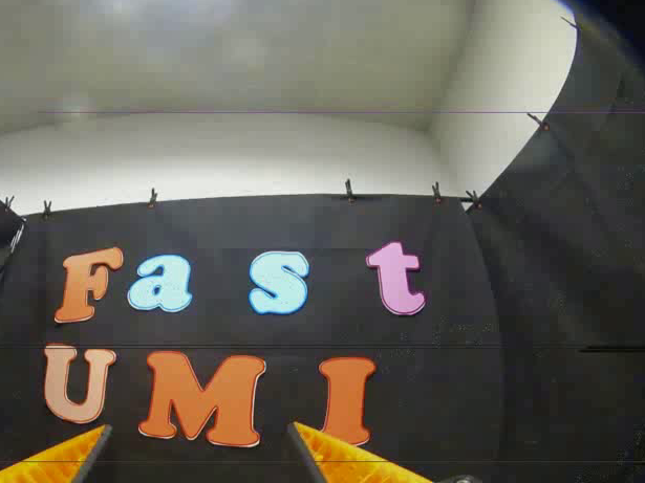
Give the depth of point (364, 119) relative to the camera. In m, please. Just the number.
2.89
Give the depth of point (193, 239) relative to the camera. In m, please. Just the number.
1.22
Give the depth of point (13, 380) relative to the camera. In m, please. Just the number.
0.76
Give the depth of point (50, 309) relative to the camera. In m, please. Just the number.
0.98
Give the depth of point (283, 167) relative to the camera. In m, please. Just the number.
2.26
Give the depth of point (371, 63) relative to the camera. In m, please. Just the number.
2.40
